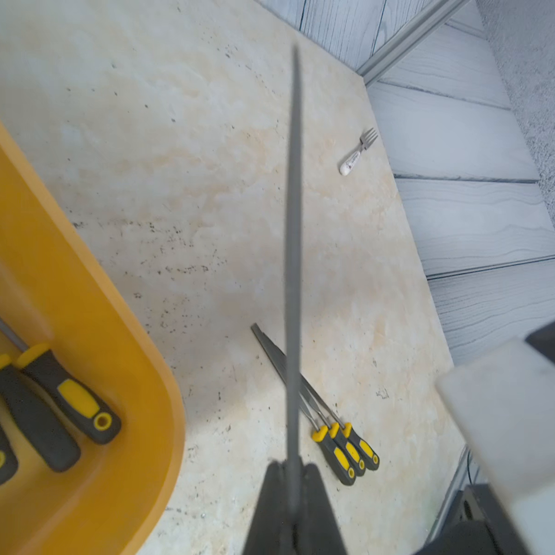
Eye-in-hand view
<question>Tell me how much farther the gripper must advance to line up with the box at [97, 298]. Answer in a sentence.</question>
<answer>In the pointing direction, the distance still to close between the jaws and the box at [97, 298] is 2.5 inches.</answer>
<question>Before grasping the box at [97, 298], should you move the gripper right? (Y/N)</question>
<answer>N.</answer>
